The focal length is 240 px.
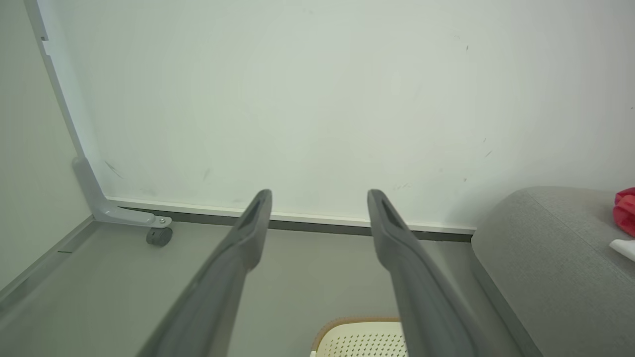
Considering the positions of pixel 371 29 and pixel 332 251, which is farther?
pixel 332 251

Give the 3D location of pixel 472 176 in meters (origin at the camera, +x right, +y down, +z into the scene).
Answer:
(0.466, -0.039, 0.727)

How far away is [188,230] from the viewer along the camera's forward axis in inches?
30.34

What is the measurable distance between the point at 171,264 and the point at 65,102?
0.474 metres

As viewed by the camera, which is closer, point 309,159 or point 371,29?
point 371,29

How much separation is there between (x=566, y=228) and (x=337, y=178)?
53.4 centimetres

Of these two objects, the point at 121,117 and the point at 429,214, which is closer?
the point at 121,117

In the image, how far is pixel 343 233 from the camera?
84.3 centimetres

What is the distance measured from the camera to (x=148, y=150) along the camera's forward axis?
65.4 cm

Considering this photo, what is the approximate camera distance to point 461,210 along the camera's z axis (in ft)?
2.632

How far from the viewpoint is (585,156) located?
694mm

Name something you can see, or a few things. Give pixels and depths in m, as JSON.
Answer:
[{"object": "basket", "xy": [357, 337], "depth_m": 0.466}]

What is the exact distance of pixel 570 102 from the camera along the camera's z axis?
603 mm

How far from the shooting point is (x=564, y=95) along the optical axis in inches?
23.35

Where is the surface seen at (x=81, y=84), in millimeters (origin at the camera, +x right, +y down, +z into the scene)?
(-584, -257, 544)

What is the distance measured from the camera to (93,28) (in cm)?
48.1

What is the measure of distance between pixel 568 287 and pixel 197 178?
918 mm

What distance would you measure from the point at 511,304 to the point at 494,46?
0.603 meters
